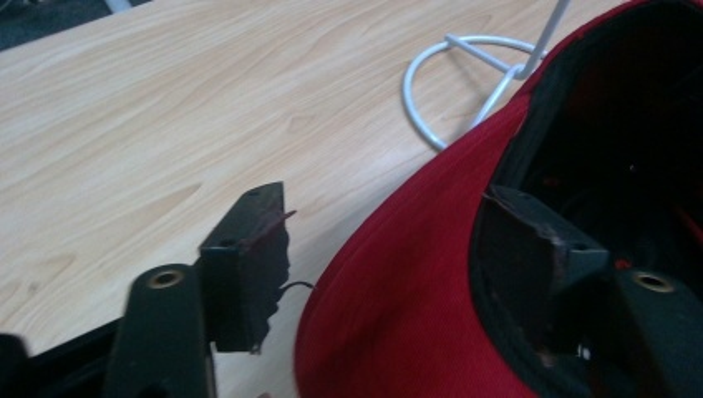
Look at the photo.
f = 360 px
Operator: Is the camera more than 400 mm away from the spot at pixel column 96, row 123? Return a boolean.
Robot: false
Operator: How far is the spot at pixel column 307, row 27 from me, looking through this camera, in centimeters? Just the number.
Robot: 29.7
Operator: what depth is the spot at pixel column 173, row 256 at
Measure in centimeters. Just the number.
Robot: 19.0
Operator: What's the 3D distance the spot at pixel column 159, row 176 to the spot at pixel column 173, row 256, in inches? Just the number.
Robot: 2.2
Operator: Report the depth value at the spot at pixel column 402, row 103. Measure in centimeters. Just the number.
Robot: 25.5
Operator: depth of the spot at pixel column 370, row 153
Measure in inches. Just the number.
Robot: 9.1
